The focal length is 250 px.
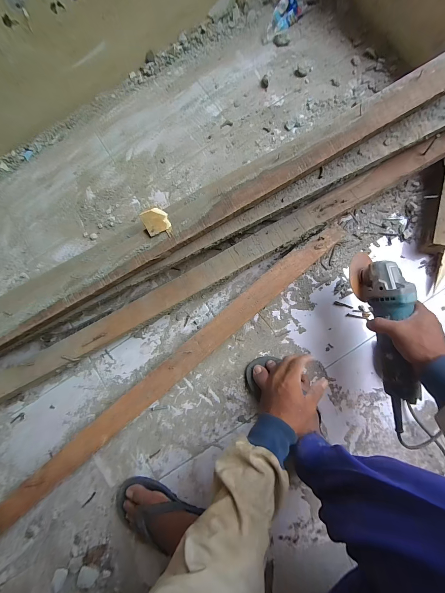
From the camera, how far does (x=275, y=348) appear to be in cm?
57.0

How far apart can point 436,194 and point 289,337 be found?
43.6cm

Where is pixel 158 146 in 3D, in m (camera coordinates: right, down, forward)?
(-0.164, -0.382, 0.649)

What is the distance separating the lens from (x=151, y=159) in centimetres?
64.7

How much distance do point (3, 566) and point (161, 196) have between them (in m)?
0.886

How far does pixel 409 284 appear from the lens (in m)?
0.430

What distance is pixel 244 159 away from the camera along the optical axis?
0.632 meters

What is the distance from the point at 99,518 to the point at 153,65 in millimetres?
1090

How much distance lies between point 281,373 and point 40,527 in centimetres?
62.6

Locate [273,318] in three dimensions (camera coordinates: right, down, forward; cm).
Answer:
(11.5, 4.9, 58.0)

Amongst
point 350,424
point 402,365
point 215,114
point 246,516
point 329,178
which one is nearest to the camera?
point 246,516

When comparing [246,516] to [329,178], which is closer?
[246,516]

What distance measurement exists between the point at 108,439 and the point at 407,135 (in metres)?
0.833

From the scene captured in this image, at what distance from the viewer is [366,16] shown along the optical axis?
63.6 cm

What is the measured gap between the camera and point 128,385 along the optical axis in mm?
580

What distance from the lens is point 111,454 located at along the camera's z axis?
1.845ft

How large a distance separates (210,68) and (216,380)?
79.7 cm

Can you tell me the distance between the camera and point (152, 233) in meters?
0.454

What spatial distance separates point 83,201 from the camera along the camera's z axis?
2.108 ft

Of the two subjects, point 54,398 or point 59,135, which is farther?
point 59,135

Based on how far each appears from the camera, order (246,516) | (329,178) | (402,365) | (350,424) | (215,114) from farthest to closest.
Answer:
(215,114) → (350,424) → (329,178) → (402,365) → (246,516)

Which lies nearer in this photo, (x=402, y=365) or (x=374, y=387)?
(x=402, y=365)

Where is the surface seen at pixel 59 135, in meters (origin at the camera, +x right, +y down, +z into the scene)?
(-0.429, -0.422, 0.669)
